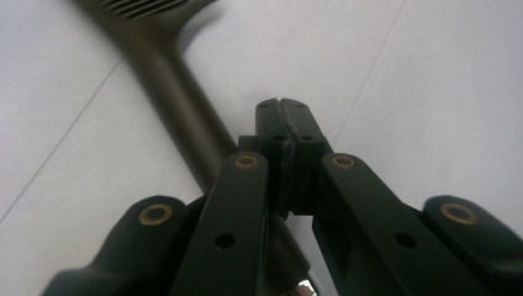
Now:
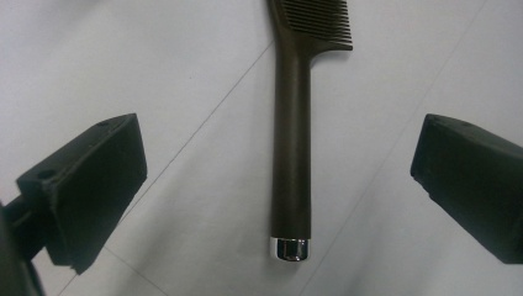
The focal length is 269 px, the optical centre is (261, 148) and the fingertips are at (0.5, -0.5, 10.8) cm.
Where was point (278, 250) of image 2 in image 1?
out of view
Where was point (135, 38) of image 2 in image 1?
out of view
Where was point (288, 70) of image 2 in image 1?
[158, 81]
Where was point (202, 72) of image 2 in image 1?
[34, 91]
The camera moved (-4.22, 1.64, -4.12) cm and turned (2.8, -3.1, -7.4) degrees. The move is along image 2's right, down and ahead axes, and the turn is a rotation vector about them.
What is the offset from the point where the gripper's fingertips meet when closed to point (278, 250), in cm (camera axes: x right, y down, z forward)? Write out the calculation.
In image 1: out of view, so can't triangulate
Depth by eye ≈ 12.4 cm
Right of the camera = (x - centre x) * depth / focal length = (278 - 261) * 12.4 / 269 = 0.8 cm
Down from the camera = (y - centre y) * depth / focal length = (250 - 148) * 12.4 / 269 = 4.7 cm
From the fingertips = (right, down, depth) - fingertips = (0.8, 4.7, 12.4) - (0.5, -0.5, 10.8) = (0.3, 5.2, 1.6) cm
Between the fingers? no
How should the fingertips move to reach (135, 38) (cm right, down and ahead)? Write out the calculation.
In image 1: out of view, so can't triangulate
Depth by eye ≈ 14.5 cm
Right of the camera = (x - centre x) * depth / focal length = (135 - 261) * 14.5 / 269 = -6.8 cm
Down from the camera = (y - centre y) * depth / focal length = (38 - 148) * 14.5 / 269 = -5.9 cm
From the fingertips = (right, down, depth) - fingertips = (-6.8, -5.9, 14.5) - (0.5, -0.5, 10.8) = (-7.3, -5.4, 3.7) cm
Between the fingers? no
